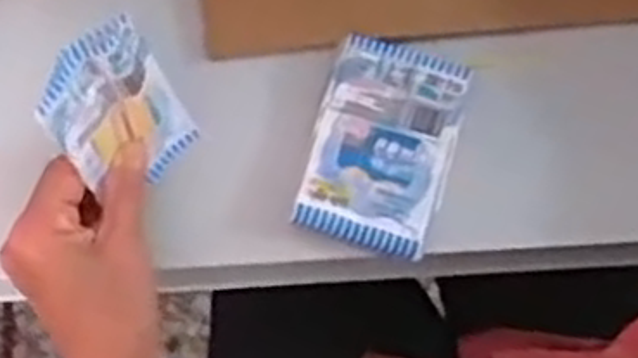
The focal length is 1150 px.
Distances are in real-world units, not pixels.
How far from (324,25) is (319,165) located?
0.083 metres

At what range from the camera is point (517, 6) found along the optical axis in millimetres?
635

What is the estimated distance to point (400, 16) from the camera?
632mm

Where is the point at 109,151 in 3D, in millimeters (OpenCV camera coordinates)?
(-100, -13, 544)

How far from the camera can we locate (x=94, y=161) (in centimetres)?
53.5

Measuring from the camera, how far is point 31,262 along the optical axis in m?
0.514

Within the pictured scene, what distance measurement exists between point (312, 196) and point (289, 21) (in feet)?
0.338

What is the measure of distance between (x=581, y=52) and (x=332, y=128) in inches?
5.78

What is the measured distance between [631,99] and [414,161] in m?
0.135

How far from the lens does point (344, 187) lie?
592 mm

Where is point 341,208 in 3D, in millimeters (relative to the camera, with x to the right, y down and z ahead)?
(11, 15, 586)

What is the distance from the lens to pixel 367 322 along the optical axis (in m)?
0.747

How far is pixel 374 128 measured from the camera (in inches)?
23.85

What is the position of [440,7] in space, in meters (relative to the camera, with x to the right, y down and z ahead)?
(0.064, -0.091, 0.633)

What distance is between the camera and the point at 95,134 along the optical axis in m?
0.534

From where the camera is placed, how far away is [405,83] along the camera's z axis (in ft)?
2.008

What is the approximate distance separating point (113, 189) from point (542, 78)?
0.249 meters
